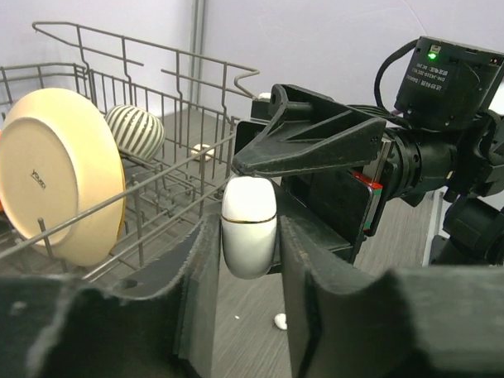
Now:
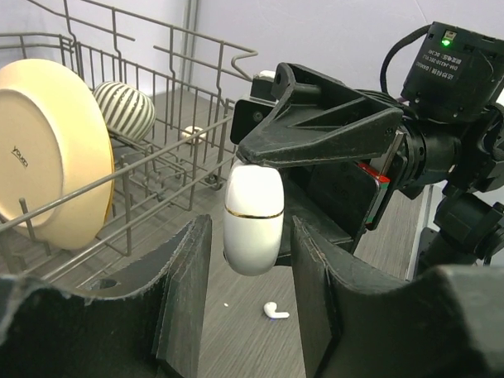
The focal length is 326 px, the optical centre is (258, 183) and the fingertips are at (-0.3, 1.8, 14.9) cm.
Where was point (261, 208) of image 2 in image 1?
[253, 214]
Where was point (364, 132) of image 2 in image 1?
[349, 142]
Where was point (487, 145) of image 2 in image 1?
[483, 151]
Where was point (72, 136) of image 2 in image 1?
[86, 159]
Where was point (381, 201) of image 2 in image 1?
[377, 207]
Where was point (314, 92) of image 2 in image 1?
[306, 108]
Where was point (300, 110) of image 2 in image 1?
[293, 126]
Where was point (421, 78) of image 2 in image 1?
[411, 90]
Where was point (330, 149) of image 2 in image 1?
[318, 158]
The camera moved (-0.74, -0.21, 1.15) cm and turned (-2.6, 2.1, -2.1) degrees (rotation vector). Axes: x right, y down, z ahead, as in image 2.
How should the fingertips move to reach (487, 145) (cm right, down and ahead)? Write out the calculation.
In image 1: (483, 151)
Lens distortion: small
With the camera's turn undone = (483, 151) rotated by (2.6, -2.1, 2.1) degrees = (468, 145)
Disparity in x = 468 - 487 = -19 px
Pixels from centre = 468 - 258 = 210 px
Depth = (focal length * move right - pixels from centre * move ahead) / disparity = (326 * (-0.74) - 210 * 1.15) / (-19) = (-241.24 - 241.5) / (-19) = -482.74 / (-19) = 25.4 cm
Right of the camera: about 18.2 cm
Down from the camera: about -3.0 cm
From the fingertips = (right, down, depth) - fingertips = (18.2, -3.0, 25.4) - (-0.3, 1.8, 14.9) = (18.5, -4.8, 10.5) cm
If I closed now, would that point be between the fingertips? no
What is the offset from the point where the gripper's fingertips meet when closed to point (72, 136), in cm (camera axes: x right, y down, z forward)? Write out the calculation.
In image 1: (86, 159)
Lens distortion: small
With the camera's turn undone = (86, 159) rotated by (2.6, -2.1, 2.1) degrees = (71, 137)
Disparity in x = 71 - 72 = -1 px, too small to triangulate
Depth by eye: about 28.2 cm
Right of the camera: about -16.3 cm
Down from the camera: about -4.1 cm
From the fingertips = (right, down, depth) - fingertips = (-16.3, -4.1, 28.2) - (-0.3, 1.8, 14.9) = (-16.0, -5.9, 13.3) cm
If I closed now, would that point be between the fingertips? no
